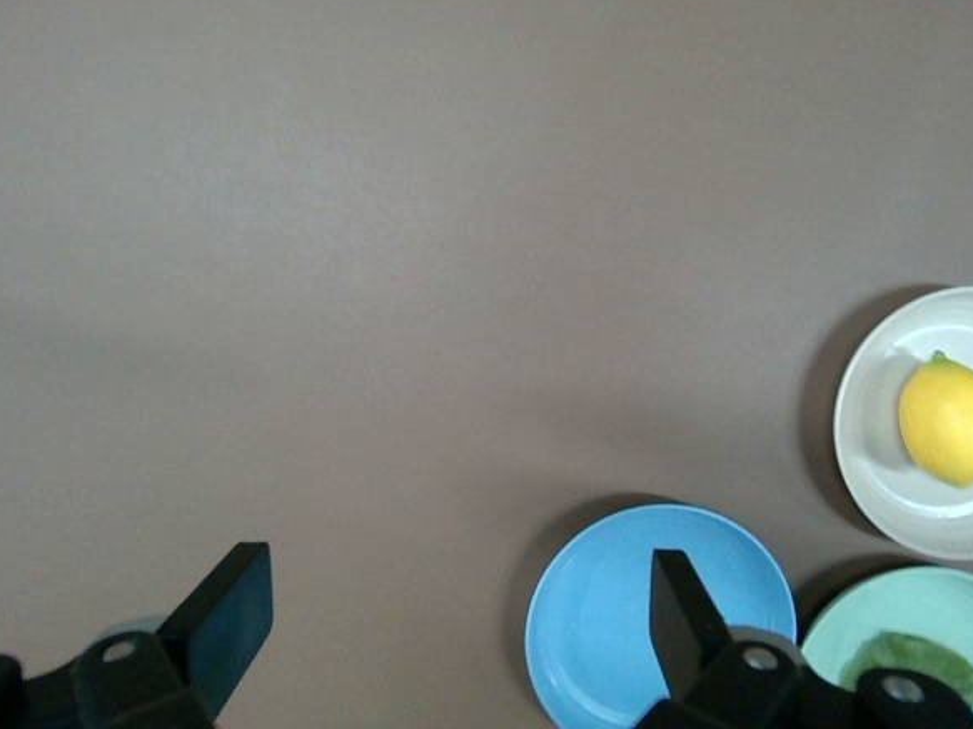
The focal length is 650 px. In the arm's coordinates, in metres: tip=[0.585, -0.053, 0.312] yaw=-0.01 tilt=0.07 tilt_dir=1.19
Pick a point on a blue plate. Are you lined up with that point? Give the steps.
Blue plate: at (598, 629)
Spot straight below the gripper: (479, 410)
Offset right in the image ≈ 0.086 m
Offset up in the image ≈ -0.166 m
Image right, in the arm's axes = (cos(yaw), sin(yaw)) = (cos(-0.01), sin(-0.01)) = (1.000, -0.010)
Image up, in the arm's axes = (-sin(yaw), cos(yaw)) = (0.010, 1.000)
Move = offset right × image right + offset up × image up = 0.086 × (1.000, -0.010) + (-0.166) × (0.010, 1.000) = (0.084, -0.167) m
Goal = tip + move = (0.585, -0.053) + (0.084, -0.167) = (0.669, -0.220) m
Distance to move = √(0.084² + (-0.167)²) = 0.187 m
Lined up (within 0.02 m)? 0.187 ≥ 0.02, so no
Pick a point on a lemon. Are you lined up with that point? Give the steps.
Lemon: at (955, 419)
Spot straight below the gripper: (479, 410)
Offset right in the image ≈ 0.320 m
Offset up in the image ≈ -0.006 m
Image right, in the arm's axes = (cos(yaw), sin(yaw)) = (cos(-0.01), sin(-0.01)) = (1.000, -0.010)
Image up, in the arm's axes = (-sin(yaw), cos(yaw)) = (0.010, 1.000)
Move = offset right × image right + offset up × image up = 0.320 × (1.000, -0.010) + (-0.006) × (0.010, 1.000) = (0.320, -0.009) m
Goal = tip + move = (0.585, -0.053) + (0.320, -0.009) = (0.905, -0.062) m
Distance to move = √(0.320² + (-0.009)²) = 0.320 m
Lined up (within 0.02 m)? 0.320 ≥ 0.02, so no
